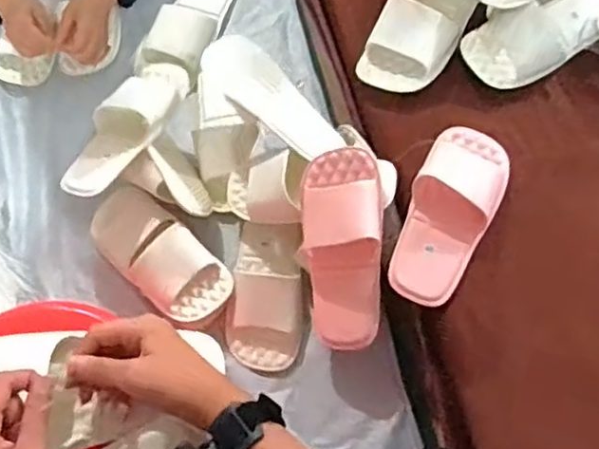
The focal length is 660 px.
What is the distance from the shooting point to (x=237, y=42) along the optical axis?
88.4cm

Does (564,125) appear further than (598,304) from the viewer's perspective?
Yes

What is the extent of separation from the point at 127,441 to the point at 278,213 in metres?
0.37

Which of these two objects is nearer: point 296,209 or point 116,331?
point 116,331

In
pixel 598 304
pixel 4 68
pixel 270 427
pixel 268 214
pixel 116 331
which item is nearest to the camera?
pixel 270 427

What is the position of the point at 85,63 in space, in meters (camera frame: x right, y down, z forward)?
(-0.336, -0.254, 1.010)

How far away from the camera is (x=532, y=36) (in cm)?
87.1

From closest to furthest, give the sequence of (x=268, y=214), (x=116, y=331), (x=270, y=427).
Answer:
1. (x=270, y=427)
2. (x=116, y=331)
3. (x=268, y=214)

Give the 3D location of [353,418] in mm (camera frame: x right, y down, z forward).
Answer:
(65, 236, 837)

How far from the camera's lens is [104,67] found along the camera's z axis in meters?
1.04

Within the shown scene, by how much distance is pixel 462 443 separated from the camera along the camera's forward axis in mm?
770

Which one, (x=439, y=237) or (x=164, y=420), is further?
(x=439, y=237)

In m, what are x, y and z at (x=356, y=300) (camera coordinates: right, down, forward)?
(0.067, 0.089, 0.808)

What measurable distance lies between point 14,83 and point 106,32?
6.85 inches

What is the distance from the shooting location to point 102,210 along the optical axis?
36.82 inches

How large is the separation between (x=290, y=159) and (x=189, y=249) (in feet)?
0.58

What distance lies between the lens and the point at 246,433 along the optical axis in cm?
50.2

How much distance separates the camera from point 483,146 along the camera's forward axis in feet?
2.80

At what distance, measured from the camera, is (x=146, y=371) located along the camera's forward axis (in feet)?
1.71

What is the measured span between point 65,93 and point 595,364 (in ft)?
2.78

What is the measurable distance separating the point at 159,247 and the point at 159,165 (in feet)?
0.35

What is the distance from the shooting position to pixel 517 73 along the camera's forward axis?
879 millimetres

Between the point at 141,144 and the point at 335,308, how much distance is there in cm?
33.2
